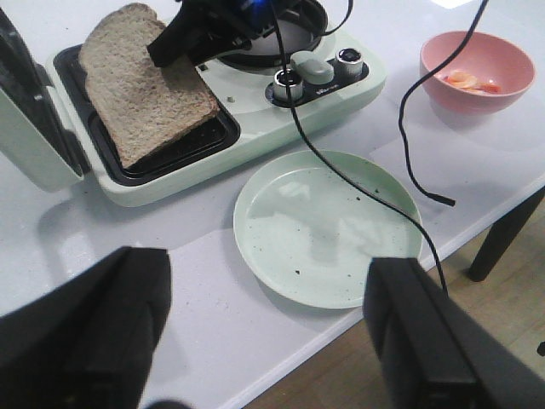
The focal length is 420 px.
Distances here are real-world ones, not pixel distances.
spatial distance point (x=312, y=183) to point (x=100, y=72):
24.3 cm
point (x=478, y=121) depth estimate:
53.4 cm
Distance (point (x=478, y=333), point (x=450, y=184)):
42.3 cm
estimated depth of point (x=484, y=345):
7.7 cm
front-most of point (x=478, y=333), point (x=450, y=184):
point (x=478, y=333)
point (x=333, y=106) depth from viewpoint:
46.7 cm
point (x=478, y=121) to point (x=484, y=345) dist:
52.0 cm
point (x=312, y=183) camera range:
46.4 cm
